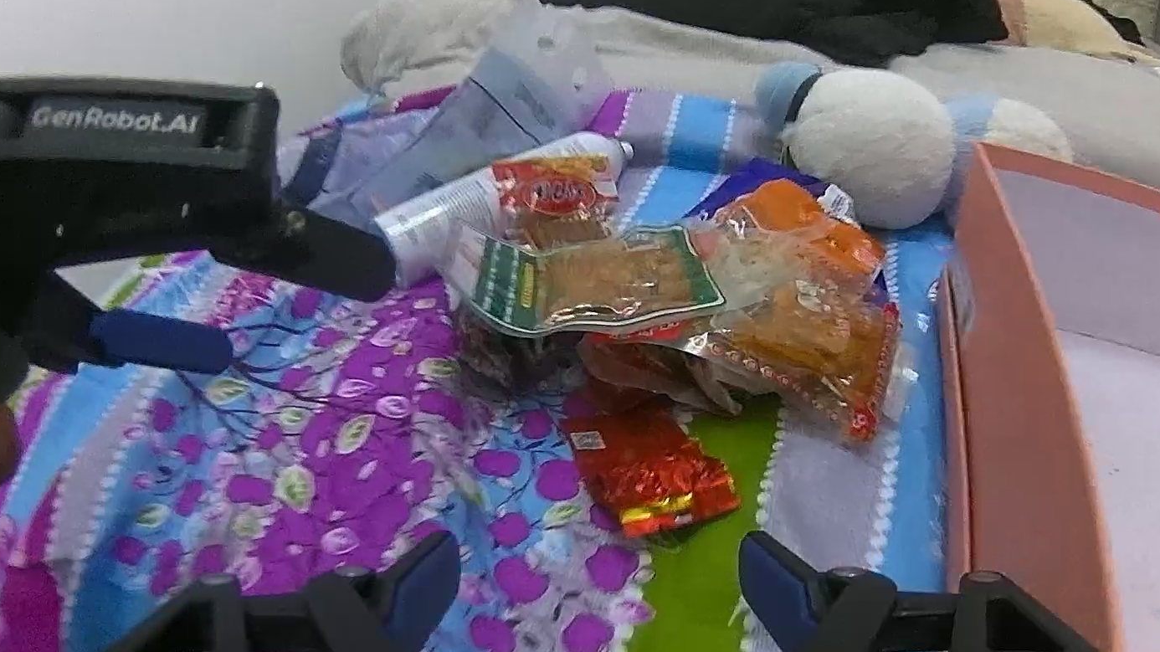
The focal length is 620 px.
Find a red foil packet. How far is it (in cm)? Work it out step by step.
Pixel: (643, 467)
Edges: (587, 489), (699, 445)
Apparent size = sqrt((699 - 587)^2 + (489 - 445)^2) = 120 px
Actual size ≈ 5.6 cm
Depth = focal length * actual size / apparent size = 620 * 5.6 / 120 = 28.9 cm
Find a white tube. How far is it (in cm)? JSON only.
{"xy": [415, 229], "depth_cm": 40.7}
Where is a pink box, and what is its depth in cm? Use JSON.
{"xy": [1103, 300], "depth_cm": 30.0}
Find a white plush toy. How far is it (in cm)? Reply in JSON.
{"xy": [875, 135], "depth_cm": 38.2}
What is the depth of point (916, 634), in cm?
8.1
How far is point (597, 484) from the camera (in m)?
0.29
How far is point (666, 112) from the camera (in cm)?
51.2
